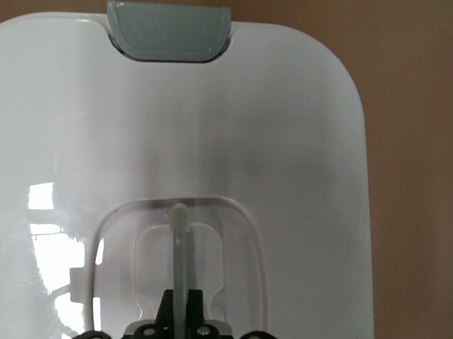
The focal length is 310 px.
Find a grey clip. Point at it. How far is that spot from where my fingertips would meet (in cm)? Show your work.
Where the fingertips would meet: at (182, 308), depth ≈ 16.4 cm
Grey clip: at (150, 32), depth ≈ 21.4 cm
Forward = object depth − fingertip depth = 21.4 − 16.4 = 5.0 cm
Right of the fingertips ≈ -2.6 cm
Down from the fingertips ≈ -17.5 cm
Straight-line distance = √(forward² + right² + down²) = √(5.0² + (-2.6)² + (-17.5)²) = 18.4 cm
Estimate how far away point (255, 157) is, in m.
0.232
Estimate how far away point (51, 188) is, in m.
0.210
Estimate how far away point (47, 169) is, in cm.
20.9
